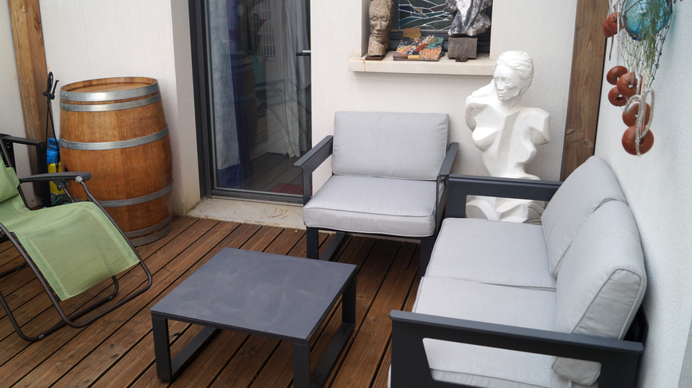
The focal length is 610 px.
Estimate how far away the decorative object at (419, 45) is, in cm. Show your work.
Endpoints: (397, 47), (442, 48)
True size: about 25.2 cm
Size in pixels = sqrt((442 - 397)^2 + (48 - 47)^2) = 45 px
Depth = focal length * true size / size in pixels = 610 * 25.2 / 45 = 341.6 cm
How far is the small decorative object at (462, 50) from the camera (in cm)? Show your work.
Endpoints: (447, 48), (476, 48)
True size: about 15.5 cm
Size in pixels = 476 - 447 = 29 px
Depth = focal length * true size / size in pixels = 610 * 15.5 / 29 = 326.0 cm
